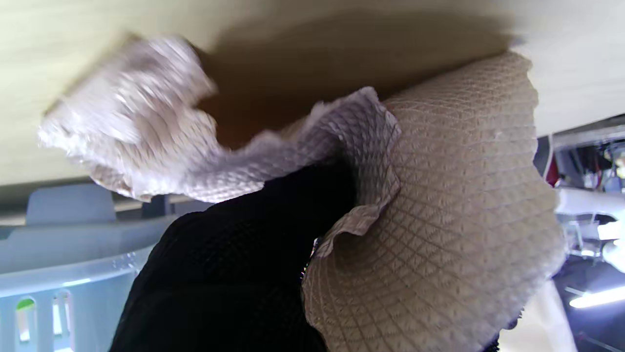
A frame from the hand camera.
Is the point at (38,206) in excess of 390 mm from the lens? no
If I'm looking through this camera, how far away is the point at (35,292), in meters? ~0.162 m
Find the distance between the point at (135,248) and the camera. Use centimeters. ~20.2 cm
